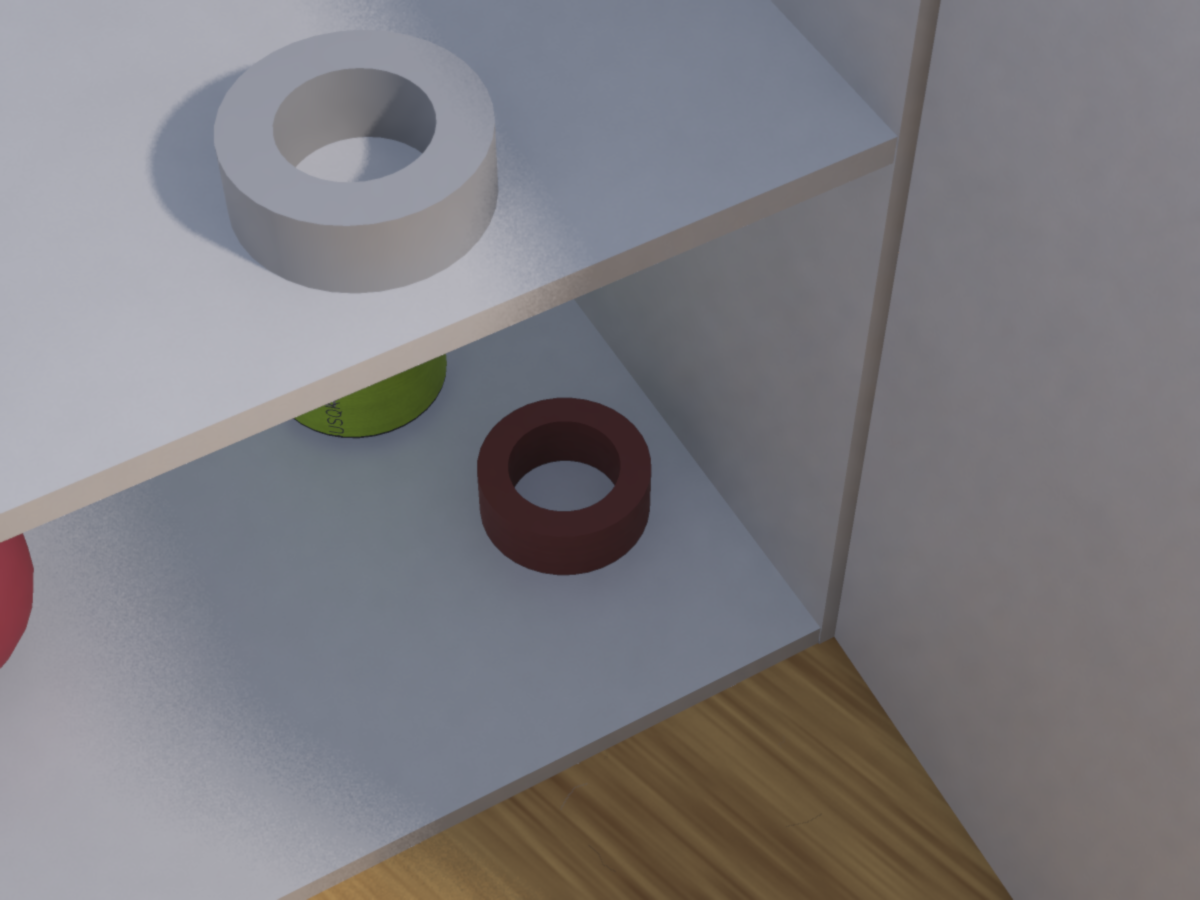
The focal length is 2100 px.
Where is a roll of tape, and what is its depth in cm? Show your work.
Position in the image: (370, 216)
Opposite edges: (220, 172), (495, 151)
Size in the image = sqrt((495 - 220)**2 + (172 - 151)**2) = 276 px
True size ~ 5.3 cm
Distance from the camera = focal length * true size / size in the image = 2100 * 5.3 / 276 = 40.3 cm
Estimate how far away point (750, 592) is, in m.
0.59
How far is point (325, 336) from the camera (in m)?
0.40
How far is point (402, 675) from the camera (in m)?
0.58
